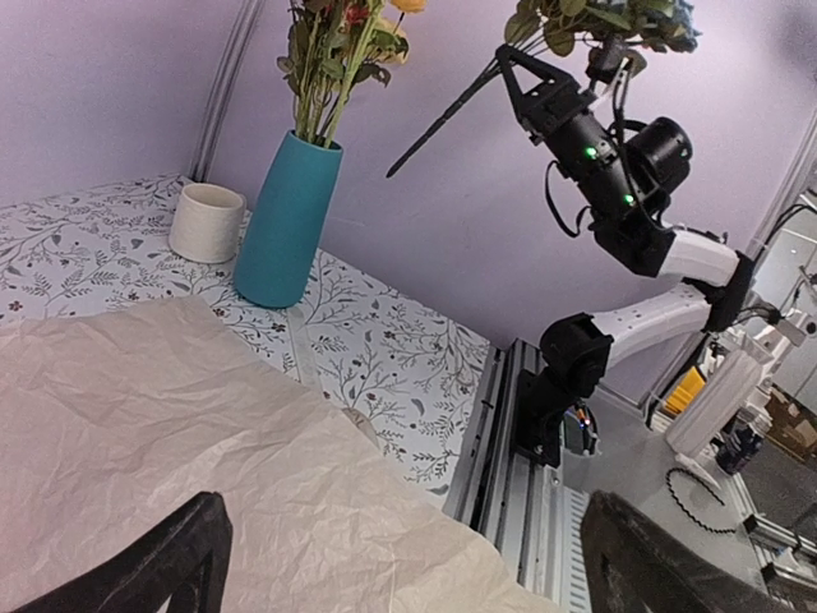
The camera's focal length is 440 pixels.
How far does the vase seen at (282, 239) lie from the point of view of this shot?
[a] 774 millimetres
[b] 306 millimetres
[c] 487 millimetres
[d] 1232 millimetres
c
what's the side-to-side gap from the fingers to the vase seen at (282, 239)
[a] left 143 millimetres
[b] right 143 millimetres
a
